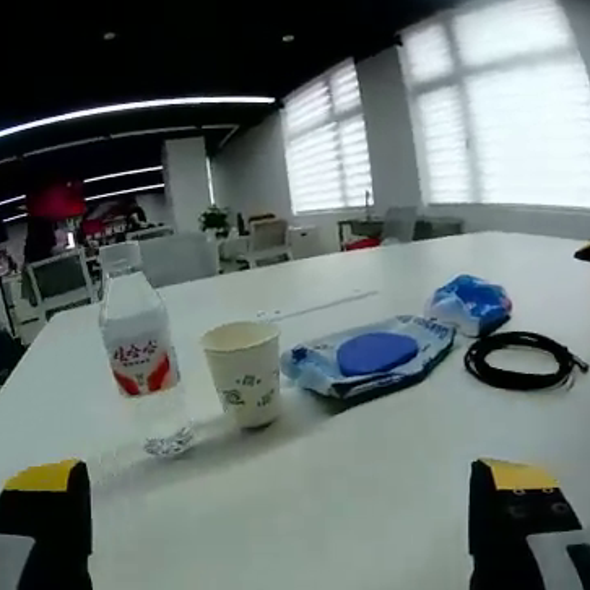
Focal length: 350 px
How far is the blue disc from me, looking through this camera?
39 cm.
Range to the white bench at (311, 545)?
17 cm.
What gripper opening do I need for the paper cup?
6 cm.
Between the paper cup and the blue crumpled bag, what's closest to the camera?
The paper cup.
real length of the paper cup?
10 cm.
